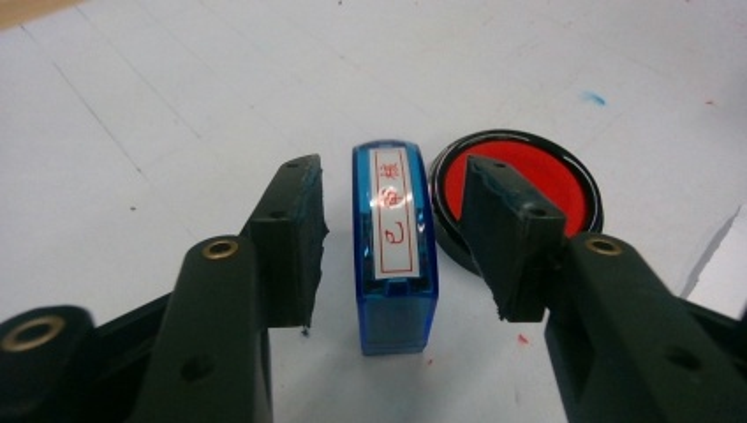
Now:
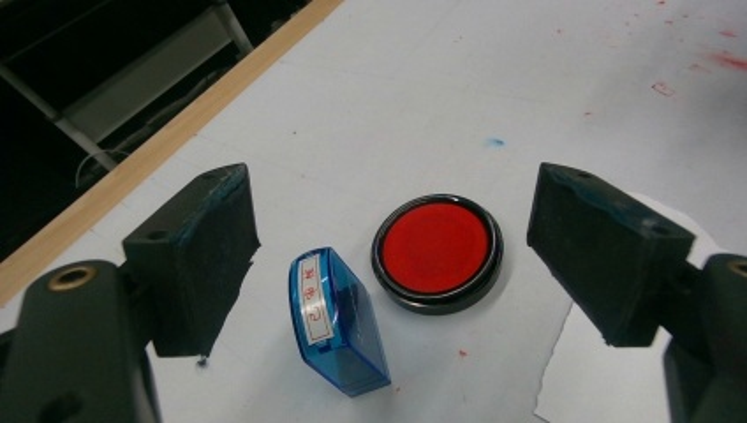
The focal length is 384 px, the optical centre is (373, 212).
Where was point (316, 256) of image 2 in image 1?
[399, 149]
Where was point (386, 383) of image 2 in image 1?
[419, 351]
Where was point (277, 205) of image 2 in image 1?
[300, 80]
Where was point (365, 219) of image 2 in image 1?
[417, 135]
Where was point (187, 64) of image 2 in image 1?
out of view
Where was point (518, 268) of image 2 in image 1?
hidden
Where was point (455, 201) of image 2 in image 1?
[550, 149]
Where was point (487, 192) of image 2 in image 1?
[577, 153]
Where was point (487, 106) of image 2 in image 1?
[590, 54]
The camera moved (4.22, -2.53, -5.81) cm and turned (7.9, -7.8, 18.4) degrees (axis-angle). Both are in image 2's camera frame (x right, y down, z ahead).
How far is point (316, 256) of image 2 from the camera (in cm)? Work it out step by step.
Same point in image 1: (399, 149)
Lens distortion: small
With the camera's turn undone = (399, 149) rotated by (-7.9, 7.8, -18.4) degrees = (438, 188)
Disparity in x = 438 − 316 = 122 px
Pixels from centre = 438 − 373 = 65 px
Depth = (focal length × move right − pixels from centre × move ahead) / disparity = (384 × 4.22 − 65 × (-5.81)) / 122 = (1620.48 − (-377.65)) / 122 = 1998.13 / 122 = 16.4 cm
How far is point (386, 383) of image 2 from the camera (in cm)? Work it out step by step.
Same point in image 1: (419, 351)
Lens distortion: small
With the camera's turn undone = (419, 351) rotated by (-7.9, 7.8, -18.4) degrees = (532, 387)
Disparity in x = 532 − 386 = 146 px
Pixels from centre = 532 − 373 = 159 px
Depth = (focal length × move right − pixels from centre × move ahead) / disparity = (384 × 4.22 − 159 × (-5.81)) / 146 = (1620.48 − (-923.79)) / 146 = 2544.27 / 146 = 17.4 cm
